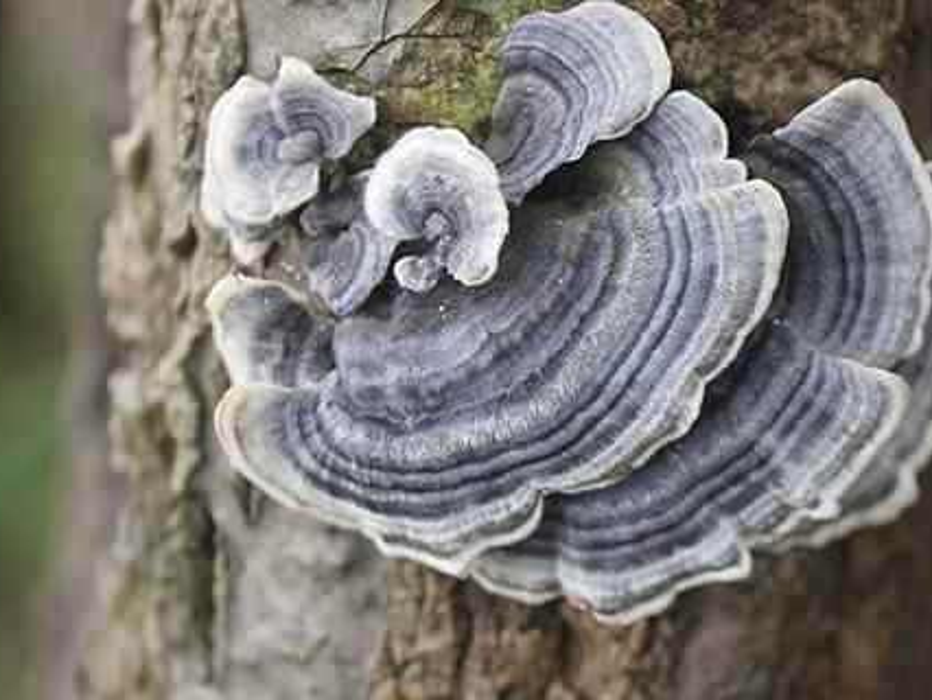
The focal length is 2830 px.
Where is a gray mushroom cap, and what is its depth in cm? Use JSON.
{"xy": [513, 364], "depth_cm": 29.2}
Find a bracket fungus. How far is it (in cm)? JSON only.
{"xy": [274, 149], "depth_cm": 29.4}
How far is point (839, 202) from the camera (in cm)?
30.0
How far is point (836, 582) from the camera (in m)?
0.351
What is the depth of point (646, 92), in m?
0.288
